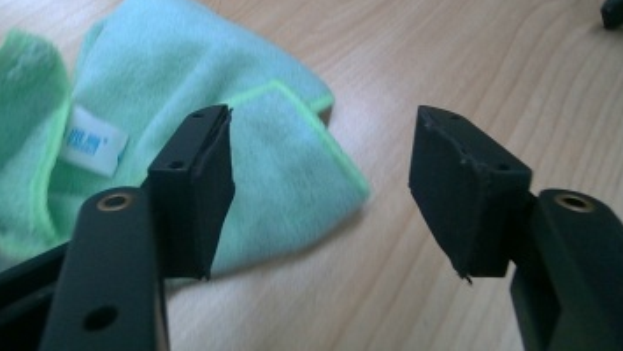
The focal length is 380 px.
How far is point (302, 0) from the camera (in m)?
0.24
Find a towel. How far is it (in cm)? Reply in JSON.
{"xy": [171, 62], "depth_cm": 19.0}
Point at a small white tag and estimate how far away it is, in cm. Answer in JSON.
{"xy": [95, 141], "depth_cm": 16.2}
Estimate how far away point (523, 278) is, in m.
0.07
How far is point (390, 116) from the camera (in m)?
0.20
